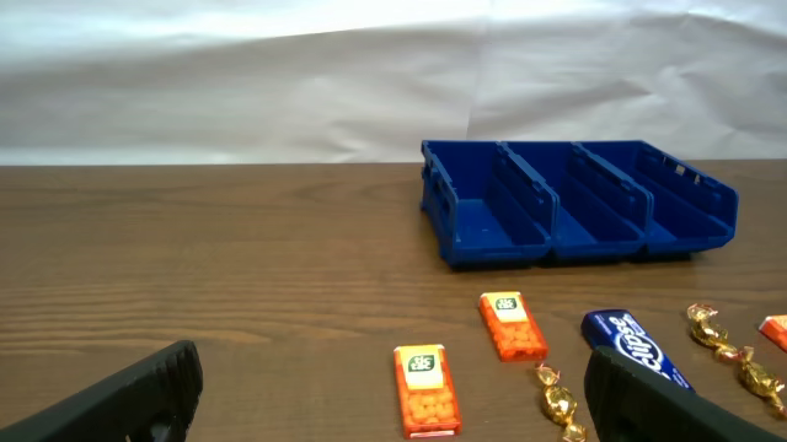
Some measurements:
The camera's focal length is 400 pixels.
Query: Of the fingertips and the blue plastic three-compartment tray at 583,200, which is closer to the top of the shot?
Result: The blue plastic three-compartment tray at 583,200 is nearer the top of the shot than the fingertips.
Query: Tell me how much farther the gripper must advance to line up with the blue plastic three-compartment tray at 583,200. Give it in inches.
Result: About 14.8 inches.
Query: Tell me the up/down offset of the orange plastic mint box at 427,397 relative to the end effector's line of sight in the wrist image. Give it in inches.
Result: 5.9 inches down in the wrist view.
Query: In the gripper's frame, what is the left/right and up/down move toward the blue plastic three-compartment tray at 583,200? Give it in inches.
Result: Move 8.3 inches right and 4.5 inches down.
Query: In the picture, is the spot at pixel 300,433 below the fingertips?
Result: Yes.
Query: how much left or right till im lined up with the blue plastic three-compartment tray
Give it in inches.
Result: From here, 8.3 inches right.
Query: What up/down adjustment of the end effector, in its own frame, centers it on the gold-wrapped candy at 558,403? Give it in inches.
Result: Should be 6.1 inches down.
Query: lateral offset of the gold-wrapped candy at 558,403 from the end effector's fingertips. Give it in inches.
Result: Approximately 4.3 inches right.
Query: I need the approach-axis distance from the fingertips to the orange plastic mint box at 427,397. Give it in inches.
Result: Around 4.6 inches to go.
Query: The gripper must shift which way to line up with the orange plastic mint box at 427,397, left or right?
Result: Should be right.
